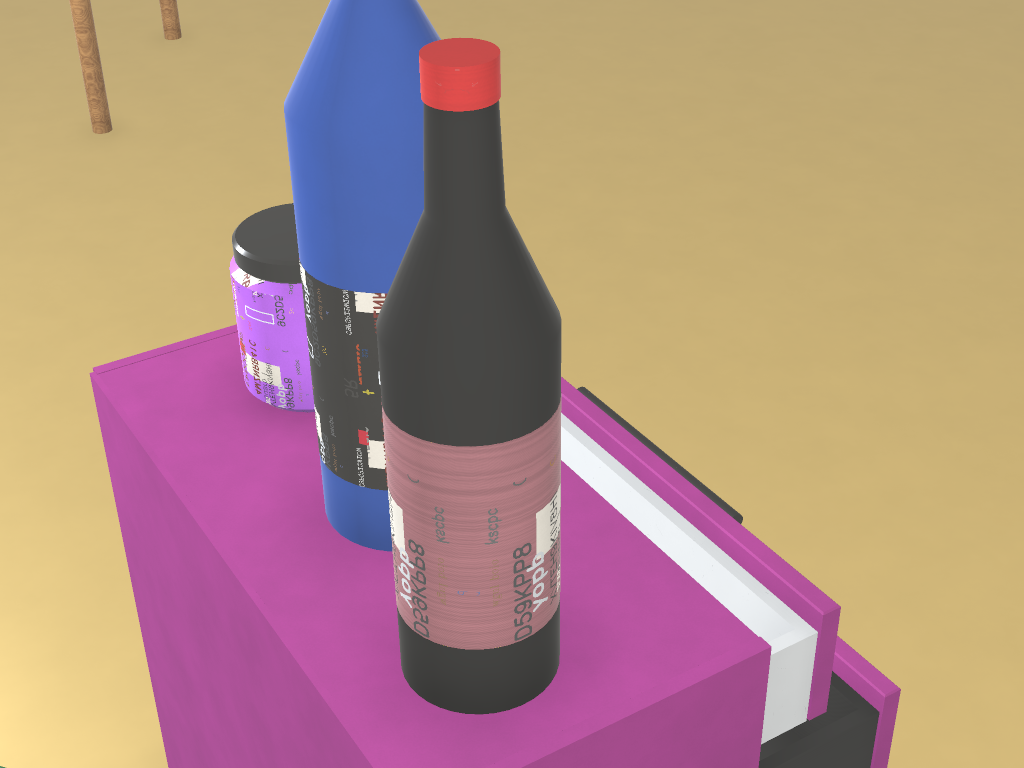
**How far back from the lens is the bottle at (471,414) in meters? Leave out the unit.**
0.59

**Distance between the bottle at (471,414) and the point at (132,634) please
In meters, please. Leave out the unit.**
0.76

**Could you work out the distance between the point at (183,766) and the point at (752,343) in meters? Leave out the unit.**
0.82

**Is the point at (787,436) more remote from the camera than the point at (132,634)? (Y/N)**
Y

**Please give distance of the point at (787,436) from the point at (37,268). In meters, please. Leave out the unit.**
0.92

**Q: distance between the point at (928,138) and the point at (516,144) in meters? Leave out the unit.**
0.57

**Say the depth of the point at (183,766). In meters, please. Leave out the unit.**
1.06

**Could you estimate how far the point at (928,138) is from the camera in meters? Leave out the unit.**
2.08

